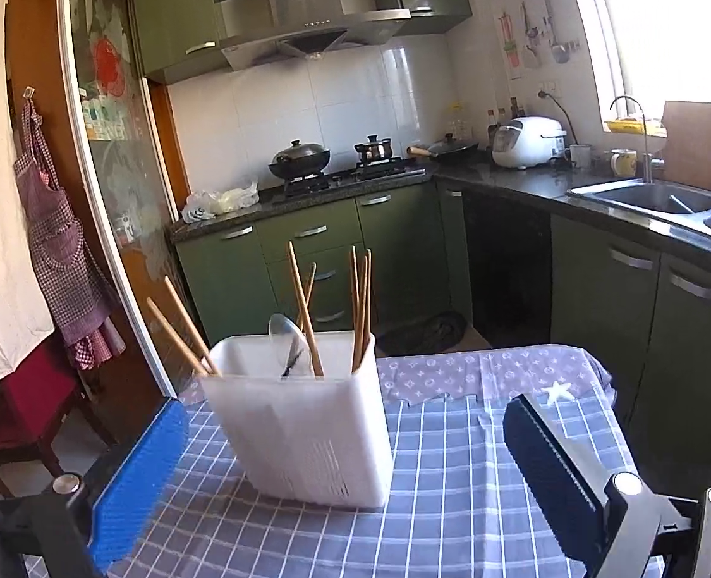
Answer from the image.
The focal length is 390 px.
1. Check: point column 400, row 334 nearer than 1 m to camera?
No.
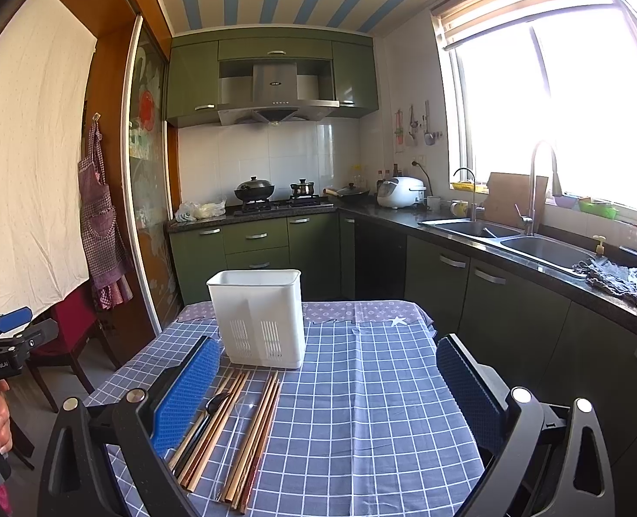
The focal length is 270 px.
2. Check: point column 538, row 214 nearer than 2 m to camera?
Yes.
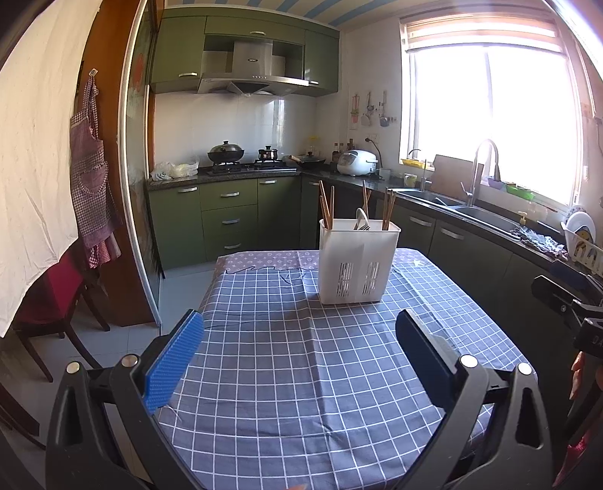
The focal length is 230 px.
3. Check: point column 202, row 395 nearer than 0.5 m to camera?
Yes.
